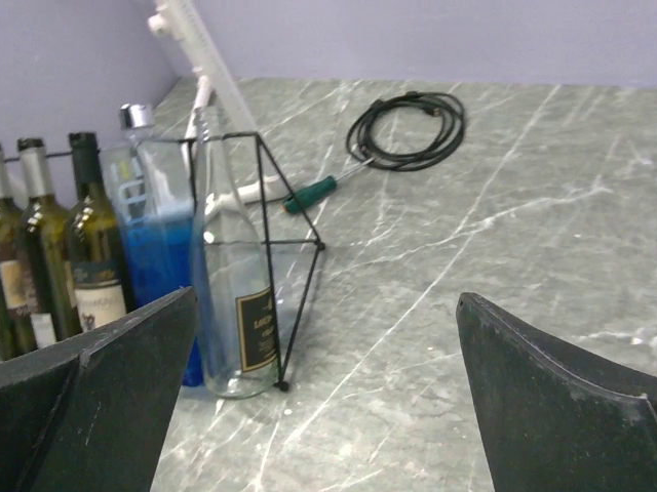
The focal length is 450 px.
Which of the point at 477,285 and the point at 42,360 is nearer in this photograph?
the point at 42,360

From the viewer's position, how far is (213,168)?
44.8cm

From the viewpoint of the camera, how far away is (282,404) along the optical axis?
50.2cm

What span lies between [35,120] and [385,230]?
2.136 ft

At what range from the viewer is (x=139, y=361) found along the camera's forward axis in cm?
10.9

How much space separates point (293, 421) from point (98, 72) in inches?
30.33

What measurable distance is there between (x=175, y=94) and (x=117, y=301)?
2.013 feet

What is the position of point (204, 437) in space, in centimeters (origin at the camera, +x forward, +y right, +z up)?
(50.8, -14.0, -21.7)

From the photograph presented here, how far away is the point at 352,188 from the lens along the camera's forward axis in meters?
0.658

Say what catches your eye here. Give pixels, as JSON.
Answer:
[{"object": "tall clear bottle", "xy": [232, 308]}]

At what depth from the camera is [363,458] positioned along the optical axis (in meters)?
0.443

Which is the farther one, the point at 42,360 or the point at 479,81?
the point at 479,81

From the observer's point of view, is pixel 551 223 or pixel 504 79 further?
pixel 504 79

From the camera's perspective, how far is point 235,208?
0.458 m

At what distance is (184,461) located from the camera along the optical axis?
49.9cm

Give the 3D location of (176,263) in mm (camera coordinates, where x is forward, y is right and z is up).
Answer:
(482, -163, -19)

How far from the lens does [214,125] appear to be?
439mm
